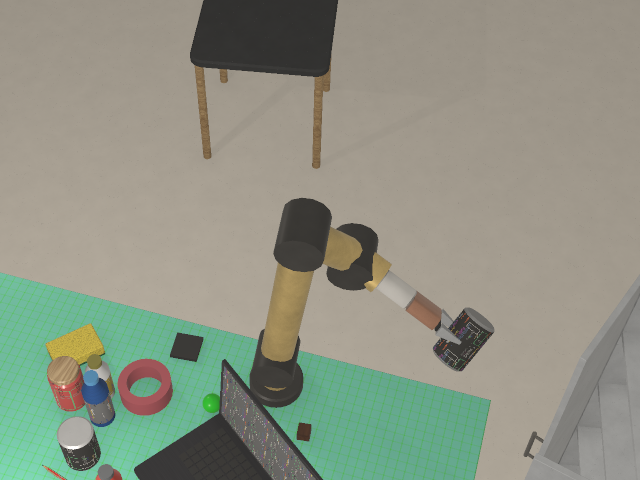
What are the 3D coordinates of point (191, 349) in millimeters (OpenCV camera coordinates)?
(-291, 248, 2311)

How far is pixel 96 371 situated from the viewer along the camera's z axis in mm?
2150

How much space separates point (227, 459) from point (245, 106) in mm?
1819

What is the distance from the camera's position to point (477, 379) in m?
3.029

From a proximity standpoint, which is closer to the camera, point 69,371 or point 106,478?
point 106,478

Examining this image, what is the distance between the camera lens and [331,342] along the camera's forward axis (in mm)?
3095

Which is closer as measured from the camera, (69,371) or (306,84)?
(69,371)

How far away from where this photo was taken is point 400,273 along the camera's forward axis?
128.30 inches

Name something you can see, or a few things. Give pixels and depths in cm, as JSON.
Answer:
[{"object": "ball", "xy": [211, 403], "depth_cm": 219.5}]

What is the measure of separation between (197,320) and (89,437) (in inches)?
42.62

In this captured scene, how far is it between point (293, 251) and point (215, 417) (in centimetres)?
58.3

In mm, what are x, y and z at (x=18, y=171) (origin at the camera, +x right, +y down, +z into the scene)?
(-1030, -234, 3482)

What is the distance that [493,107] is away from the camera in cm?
372.5

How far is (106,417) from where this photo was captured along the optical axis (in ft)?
7.134

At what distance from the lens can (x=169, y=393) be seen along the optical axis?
7.283ft

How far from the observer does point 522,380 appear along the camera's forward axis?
3030 millimetres

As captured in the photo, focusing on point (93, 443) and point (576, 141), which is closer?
point (93, 443)

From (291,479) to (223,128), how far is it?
1.849 m
